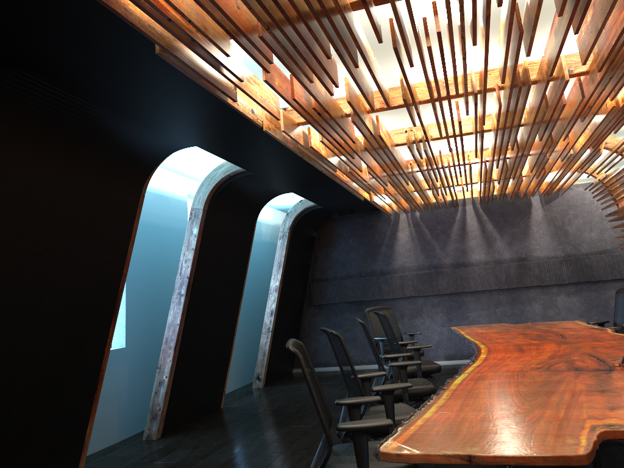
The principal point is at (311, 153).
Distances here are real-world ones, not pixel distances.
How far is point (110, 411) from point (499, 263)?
7200 mm

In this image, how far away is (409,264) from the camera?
35.1 ft

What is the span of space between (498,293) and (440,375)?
2.07m

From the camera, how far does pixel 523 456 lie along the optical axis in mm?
2024

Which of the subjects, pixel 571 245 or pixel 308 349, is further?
pixel 308 349

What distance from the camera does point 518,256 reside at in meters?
10.2

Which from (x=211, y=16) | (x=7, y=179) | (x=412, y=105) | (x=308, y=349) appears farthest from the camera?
(x=308, y=349)

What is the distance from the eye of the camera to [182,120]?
183 inches

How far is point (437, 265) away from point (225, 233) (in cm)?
497

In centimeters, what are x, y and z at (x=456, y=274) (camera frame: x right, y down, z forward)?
(280, 234, 1038)

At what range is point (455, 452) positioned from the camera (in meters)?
2.13

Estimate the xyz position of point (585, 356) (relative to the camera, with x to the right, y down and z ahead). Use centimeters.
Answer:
(217, 161, 424)

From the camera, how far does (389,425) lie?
2745mm

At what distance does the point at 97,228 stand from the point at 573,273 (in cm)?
848

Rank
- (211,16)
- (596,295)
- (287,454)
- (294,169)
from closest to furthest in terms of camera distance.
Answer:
(211,16) → (287,454) → (294,169) → (596,295)

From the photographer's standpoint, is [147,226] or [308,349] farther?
[308,349]

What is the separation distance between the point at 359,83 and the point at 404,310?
25.3 ft

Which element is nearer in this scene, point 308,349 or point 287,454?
point 287,454

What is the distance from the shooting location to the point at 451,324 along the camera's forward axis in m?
10.2

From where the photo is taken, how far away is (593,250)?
32.2 ft

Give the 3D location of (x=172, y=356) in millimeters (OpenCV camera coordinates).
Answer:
(-1686, 2440, 6444)

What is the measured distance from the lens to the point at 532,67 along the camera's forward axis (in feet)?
15.2

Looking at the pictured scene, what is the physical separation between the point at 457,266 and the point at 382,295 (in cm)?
159
